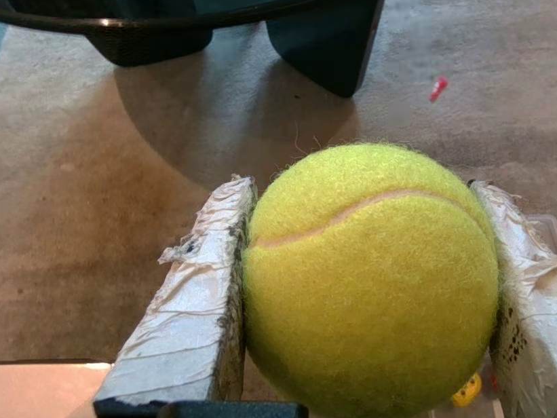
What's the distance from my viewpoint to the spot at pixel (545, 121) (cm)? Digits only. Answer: 82
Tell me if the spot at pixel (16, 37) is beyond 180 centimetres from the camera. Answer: no
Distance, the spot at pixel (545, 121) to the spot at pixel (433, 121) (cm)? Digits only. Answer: 22
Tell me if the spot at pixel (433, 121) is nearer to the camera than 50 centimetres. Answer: no
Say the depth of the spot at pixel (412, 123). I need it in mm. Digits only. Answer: 874
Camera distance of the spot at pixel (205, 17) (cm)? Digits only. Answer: 45
